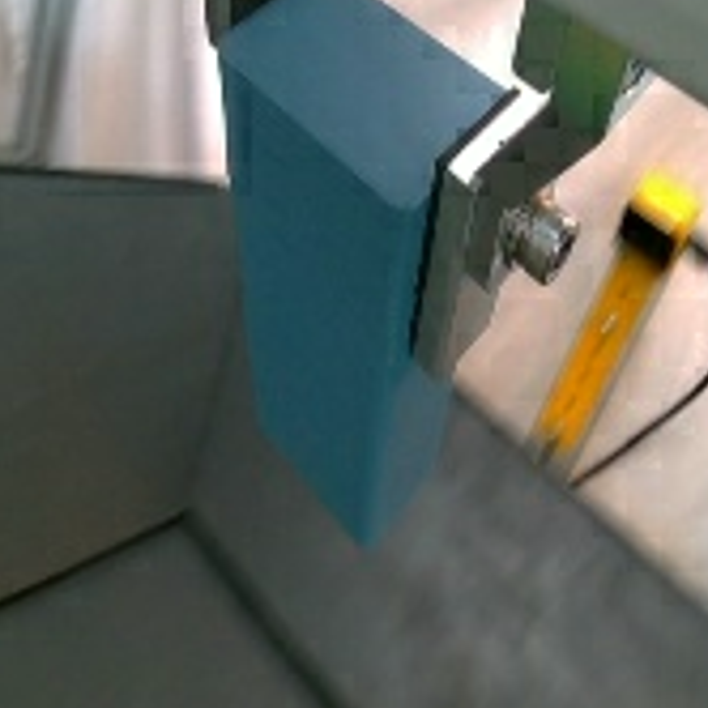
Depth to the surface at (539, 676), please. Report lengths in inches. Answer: approximately 18.2 in
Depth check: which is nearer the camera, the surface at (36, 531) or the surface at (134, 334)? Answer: the surface at (36, 531)
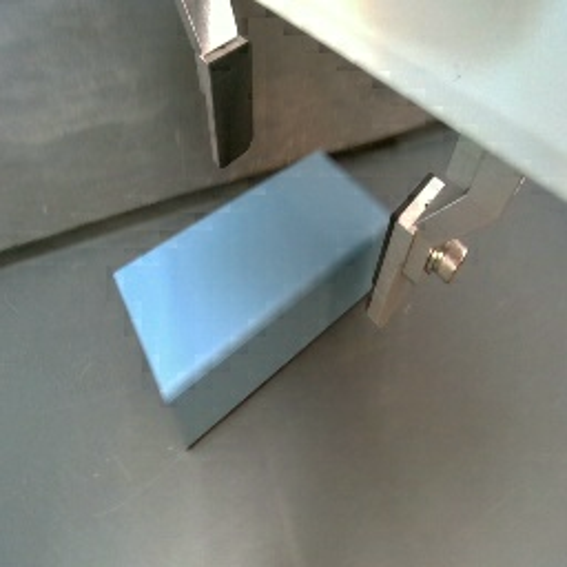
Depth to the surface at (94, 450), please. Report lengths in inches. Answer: approximately 5.0 in
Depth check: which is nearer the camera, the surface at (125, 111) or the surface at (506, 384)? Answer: the surface at (506, 384)
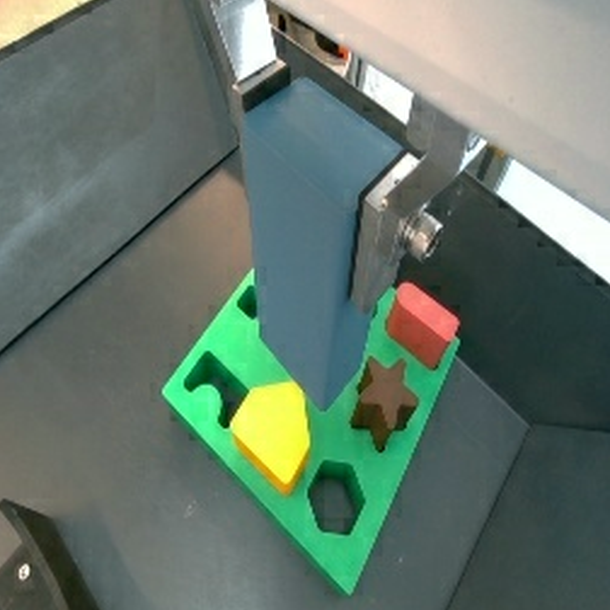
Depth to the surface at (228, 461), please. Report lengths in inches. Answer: approximately 14.1 in
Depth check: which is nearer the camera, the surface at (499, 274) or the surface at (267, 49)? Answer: the surface at (267, 49)
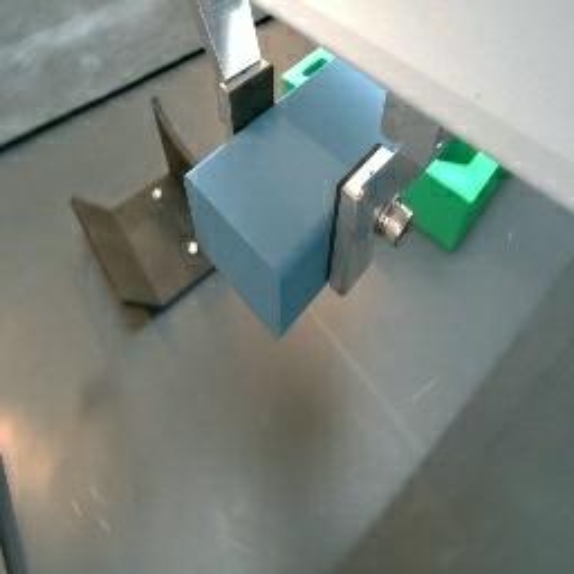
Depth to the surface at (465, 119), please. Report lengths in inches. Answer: approximately 2.5 in
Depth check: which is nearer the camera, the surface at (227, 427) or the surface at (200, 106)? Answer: the surface at (227, 427)
